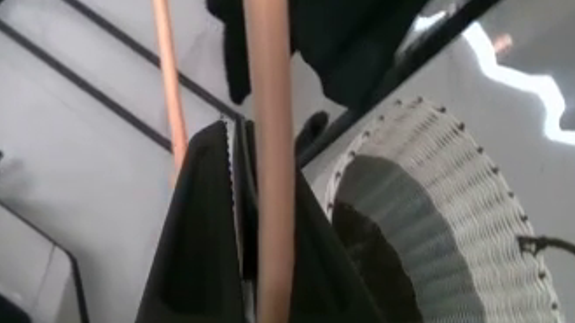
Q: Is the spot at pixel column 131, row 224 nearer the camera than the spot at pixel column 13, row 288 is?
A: no
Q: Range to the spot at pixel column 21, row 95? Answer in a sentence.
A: As far as I can tell, the spot at pixel column 21, row 95 is 106.6 centimetres from the camera.
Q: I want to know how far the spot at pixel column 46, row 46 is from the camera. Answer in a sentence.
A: The spot at pixel column 46, row 46 is at a depth of 111.2 centimetres.
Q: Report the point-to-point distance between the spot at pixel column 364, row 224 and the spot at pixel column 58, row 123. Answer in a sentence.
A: In the real scene, the spot at pixel column 364, row 224 and the spot at pixel column 58, row 123 are separated by 62.5 centimetres, point to point.
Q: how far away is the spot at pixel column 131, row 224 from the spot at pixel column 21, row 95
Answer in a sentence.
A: The actual distance between the spot at pixel column 21, row 95 and the spot at pixel column 131, row 224 is close to 34.6 centimetres.
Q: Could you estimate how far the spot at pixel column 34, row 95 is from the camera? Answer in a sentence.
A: From the lens, the spot at pixel column 34, row 95 is about 107.5 centimetres away.
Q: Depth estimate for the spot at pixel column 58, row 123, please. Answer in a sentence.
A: The camera sees the spot at pixel column 58, row 123 at a depth of 107.7 centimetres.
